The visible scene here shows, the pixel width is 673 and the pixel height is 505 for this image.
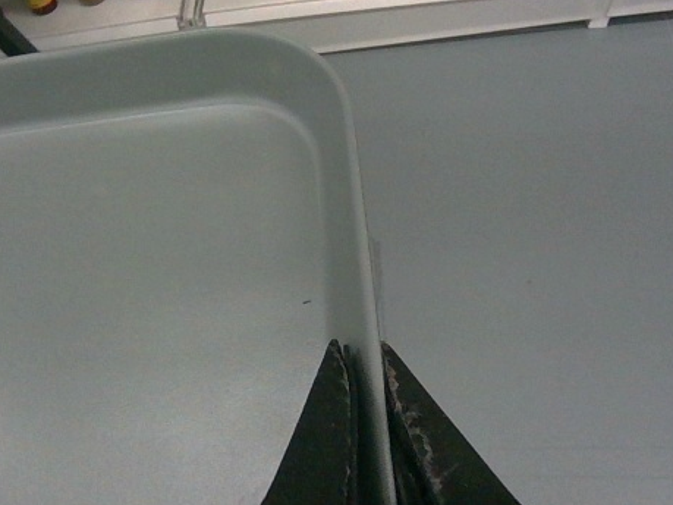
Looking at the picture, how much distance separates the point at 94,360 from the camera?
11.3cm

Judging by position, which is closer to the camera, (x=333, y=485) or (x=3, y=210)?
(x=333, y=485)

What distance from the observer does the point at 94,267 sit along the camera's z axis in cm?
12.4

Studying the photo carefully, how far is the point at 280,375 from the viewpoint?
0.343 feet

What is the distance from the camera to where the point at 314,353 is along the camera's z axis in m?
0.106

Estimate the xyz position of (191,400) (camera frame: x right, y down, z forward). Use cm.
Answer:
(-2.6, 2.7, 10.6)

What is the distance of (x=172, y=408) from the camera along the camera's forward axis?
106 mm

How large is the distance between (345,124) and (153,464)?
2.93 inches

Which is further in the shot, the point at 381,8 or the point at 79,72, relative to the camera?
the point at 381,8

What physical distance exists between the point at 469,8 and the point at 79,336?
4.321 feet

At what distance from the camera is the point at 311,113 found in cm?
13.0

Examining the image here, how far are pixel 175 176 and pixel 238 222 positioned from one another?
2.0cm

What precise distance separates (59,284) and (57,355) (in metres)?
0.017

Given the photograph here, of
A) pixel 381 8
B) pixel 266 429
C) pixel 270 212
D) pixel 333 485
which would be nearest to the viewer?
pixel 333 485

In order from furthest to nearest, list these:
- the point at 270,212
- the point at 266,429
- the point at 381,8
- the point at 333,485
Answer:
the point at 381,8 → the point at 270,212 → the point at 266,429 → the point at 333,485

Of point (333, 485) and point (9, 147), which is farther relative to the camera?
point (9, 147)

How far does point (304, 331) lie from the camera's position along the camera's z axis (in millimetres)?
107

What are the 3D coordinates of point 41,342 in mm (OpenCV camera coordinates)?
(-59, 18, 116)

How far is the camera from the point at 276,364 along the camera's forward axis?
0.105 m

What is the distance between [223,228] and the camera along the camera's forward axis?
12.5 centimetres

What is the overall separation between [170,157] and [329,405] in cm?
7.8

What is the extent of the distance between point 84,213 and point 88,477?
0.058 meters

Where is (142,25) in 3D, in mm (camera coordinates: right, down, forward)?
(-422, -495, 1235)
